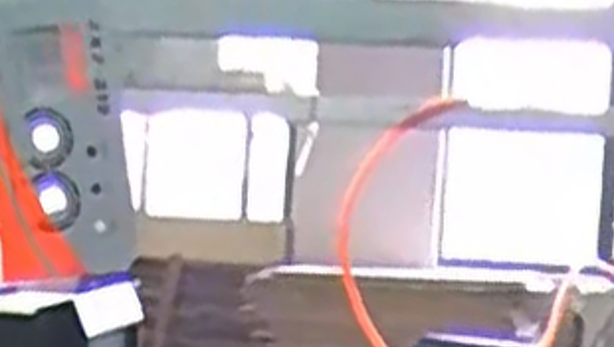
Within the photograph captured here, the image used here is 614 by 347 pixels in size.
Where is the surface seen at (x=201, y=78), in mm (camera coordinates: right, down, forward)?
(-95, -85, 1238)

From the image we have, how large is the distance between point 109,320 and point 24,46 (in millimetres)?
384

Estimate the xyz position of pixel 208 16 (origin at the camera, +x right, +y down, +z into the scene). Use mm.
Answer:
(-55, -88, 781)

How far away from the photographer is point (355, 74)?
4.046 ft

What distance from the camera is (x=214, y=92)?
1199 millimetres

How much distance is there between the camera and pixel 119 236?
77.7 centimetres

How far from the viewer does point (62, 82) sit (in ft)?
2.61

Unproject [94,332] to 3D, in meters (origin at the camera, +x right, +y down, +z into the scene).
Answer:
(-0.168, 0.125, 1.077)

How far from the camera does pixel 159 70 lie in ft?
3.90

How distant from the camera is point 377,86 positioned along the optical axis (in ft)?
4.11

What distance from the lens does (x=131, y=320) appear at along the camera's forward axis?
3.744ft

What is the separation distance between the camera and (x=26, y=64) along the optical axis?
2.555 feet

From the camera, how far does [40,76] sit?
78.6 cm
